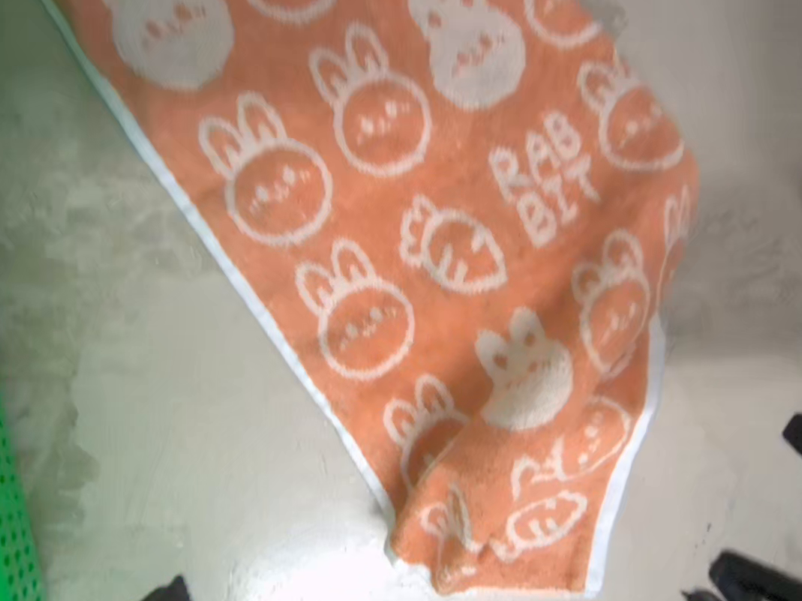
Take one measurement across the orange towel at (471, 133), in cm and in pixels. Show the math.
Real size ≈ 23.7 cm
Edges: (236, 286), (611, 42)
Size in pixels = √((611 - 236)² + (286 - 42)²) = 447 px
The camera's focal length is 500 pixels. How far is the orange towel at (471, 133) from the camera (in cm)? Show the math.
Distance = focal length × real size / size in pixels = 500 × 23.7 / 447 = 26.5 cm
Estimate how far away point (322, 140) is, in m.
0.25
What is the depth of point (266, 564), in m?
0.26
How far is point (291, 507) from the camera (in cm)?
25.6
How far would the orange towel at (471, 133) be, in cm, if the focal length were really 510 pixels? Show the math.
Distance = focal length × real size / size in pixels = 510 × 23.7 / 447 = 27.0 cm
